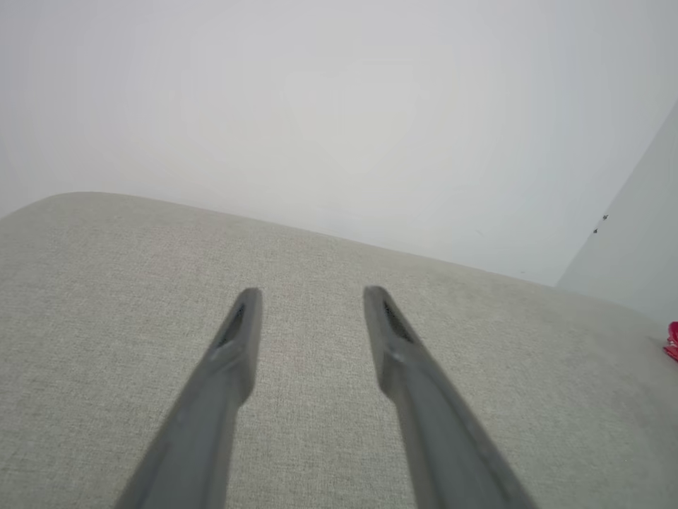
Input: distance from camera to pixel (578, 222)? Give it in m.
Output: 0.817
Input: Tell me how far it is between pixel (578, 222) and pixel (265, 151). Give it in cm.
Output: 71.4
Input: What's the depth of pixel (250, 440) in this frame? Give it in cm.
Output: 22.9
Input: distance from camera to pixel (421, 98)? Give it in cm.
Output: 64.1
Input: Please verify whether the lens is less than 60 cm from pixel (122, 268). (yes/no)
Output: yes
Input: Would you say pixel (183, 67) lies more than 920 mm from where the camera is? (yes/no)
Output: no
